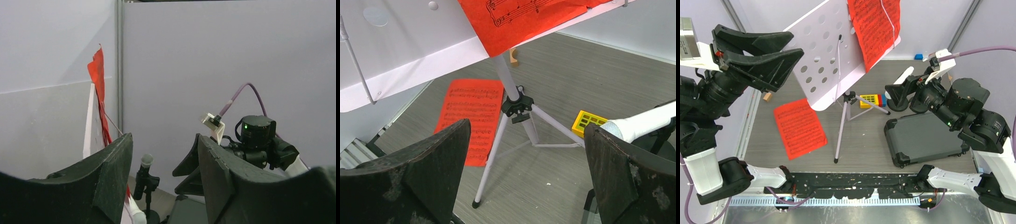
<question>please estimate depth for the white microphone at (661, 116)
a) 654 mm b) 367 mm</question>
<answer>b) 367 mm</answer>
<question>Quick one: is the white microphone at (661, 116) leftward of the tool tip?
a) No b) Yes</question>
<answer>a) No</answer>
